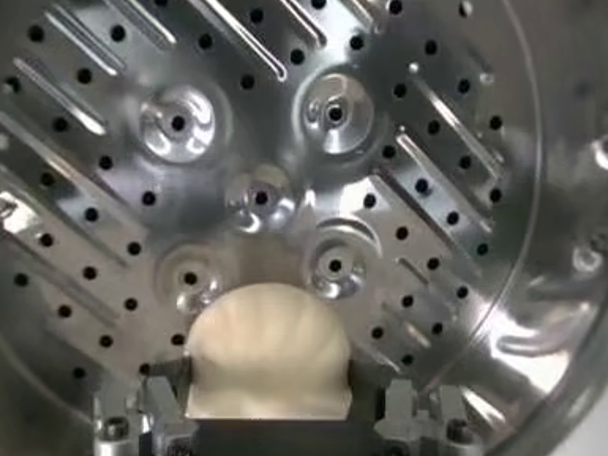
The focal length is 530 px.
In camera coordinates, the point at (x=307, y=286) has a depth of 262mm.
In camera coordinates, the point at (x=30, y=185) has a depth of 217mm.
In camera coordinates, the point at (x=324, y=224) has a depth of 257mm.
